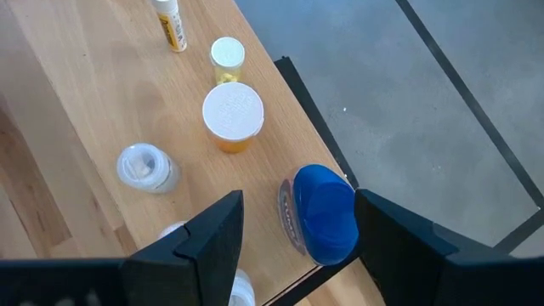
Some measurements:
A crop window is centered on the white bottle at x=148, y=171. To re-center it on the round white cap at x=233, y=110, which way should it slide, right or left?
right

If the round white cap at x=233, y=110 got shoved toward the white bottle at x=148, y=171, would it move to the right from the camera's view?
no

